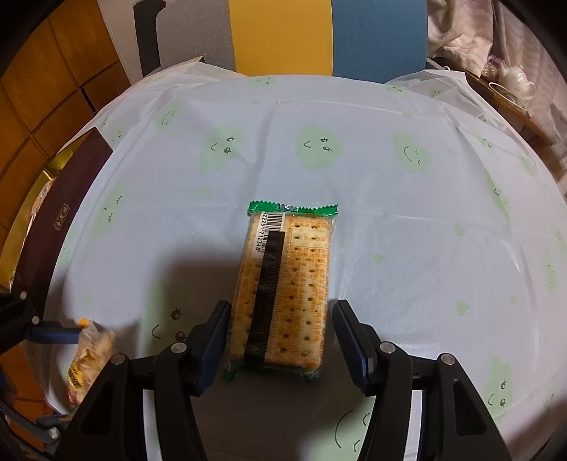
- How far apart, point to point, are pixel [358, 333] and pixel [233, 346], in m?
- 0.059 m.
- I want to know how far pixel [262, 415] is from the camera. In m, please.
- 0.093 m.
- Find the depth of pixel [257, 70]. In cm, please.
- 64.3 cm.
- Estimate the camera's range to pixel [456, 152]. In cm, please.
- 17.7 cm.
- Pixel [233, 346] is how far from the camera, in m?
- 0.097 m.
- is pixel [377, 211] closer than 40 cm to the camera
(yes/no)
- Yes.
